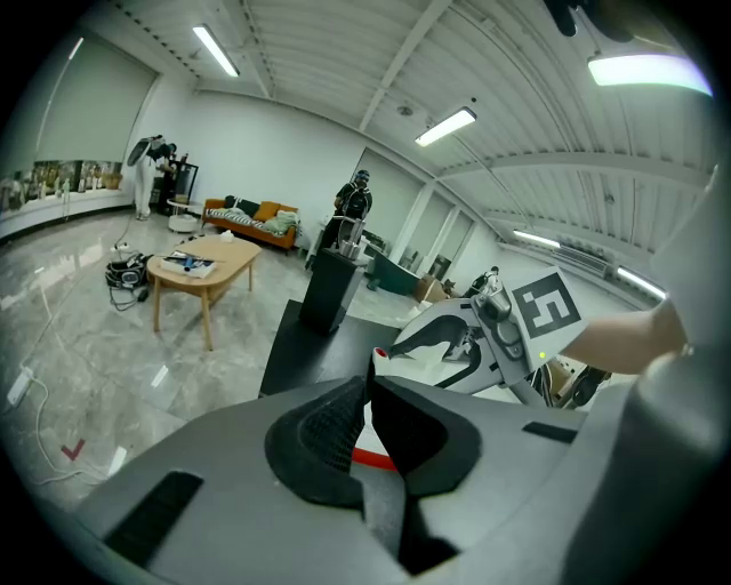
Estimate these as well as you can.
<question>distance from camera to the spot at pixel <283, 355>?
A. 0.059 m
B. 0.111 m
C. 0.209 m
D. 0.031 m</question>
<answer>C</answer>
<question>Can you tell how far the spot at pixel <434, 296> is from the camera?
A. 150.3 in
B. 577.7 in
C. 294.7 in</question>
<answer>A</answer>
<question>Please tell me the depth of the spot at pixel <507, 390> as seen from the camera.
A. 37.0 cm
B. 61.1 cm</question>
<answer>A</answer>
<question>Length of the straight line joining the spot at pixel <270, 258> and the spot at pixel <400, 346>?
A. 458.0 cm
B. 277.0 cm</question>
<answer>B</answer>
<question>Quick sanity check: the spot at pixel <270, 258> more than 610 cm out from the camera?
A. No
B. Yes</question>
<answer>A</answer>
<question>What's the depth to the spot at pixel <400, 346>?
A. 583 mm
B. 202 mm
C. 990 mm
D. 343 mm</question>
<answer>B</answer>
